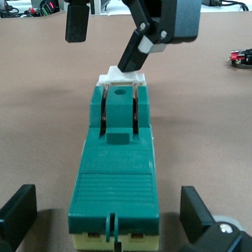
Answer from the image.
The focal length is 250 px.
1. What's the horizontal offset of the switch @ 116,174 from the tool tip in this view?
0.7 cm to the right.
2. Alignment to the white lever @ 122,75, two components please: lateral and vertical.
0.9 cm to the right; 8.5 cm up.
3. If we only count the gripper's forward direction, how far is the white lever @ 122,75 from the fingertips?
5.3 cm.
